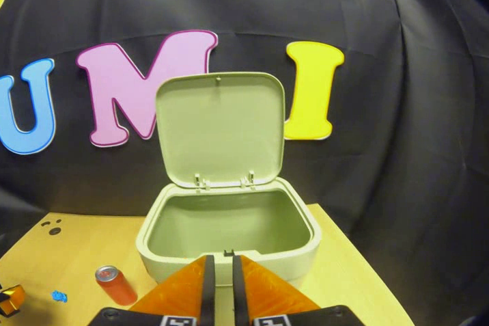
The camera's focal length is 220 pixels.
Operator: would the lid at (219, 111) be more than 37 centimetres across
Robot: Nope.
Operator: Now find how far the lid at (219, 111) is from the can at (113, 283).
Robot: 41.4 centimetres.
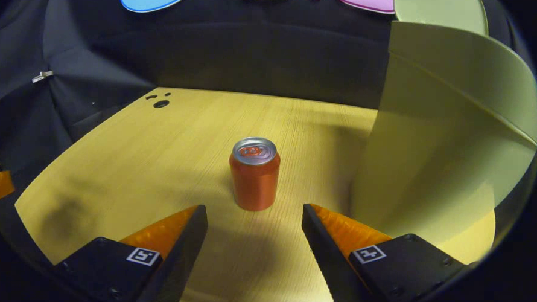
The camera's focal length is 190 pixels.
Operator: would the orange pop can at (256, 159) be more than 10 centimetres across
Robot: Nope.
